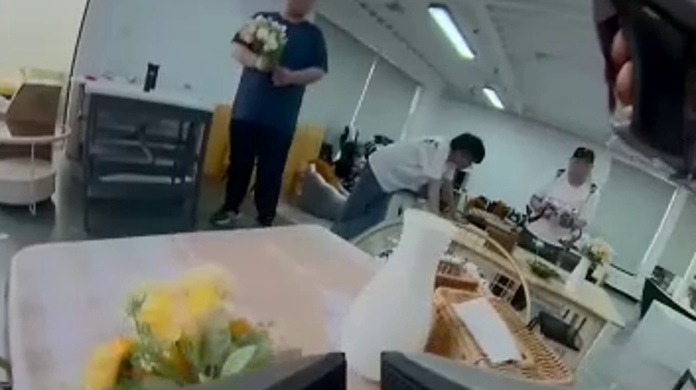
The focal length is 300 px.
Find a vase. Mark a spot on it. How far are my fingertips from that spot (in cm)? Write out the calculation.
Where the fingertips would meet: at (380, 343), depth ≈ 11.0 cm
Vase: at (389, 316), depth ≈ 30.0 cm
Forward = object depth − fingertip depth = 30.0 − 11.0 = 19.0 cm
Right of the fingertips ≈ 2.3 cm
Down from the fingertips ≈ 6.1 cm
Total distance = √(forward² + right² + down²) = √(19.0² + 2.3² + 6.1²) = 20.1 cm
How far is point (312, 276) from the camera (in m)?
0.518
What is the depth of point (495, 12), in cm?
260.4
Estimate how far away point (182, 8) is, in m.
2.252
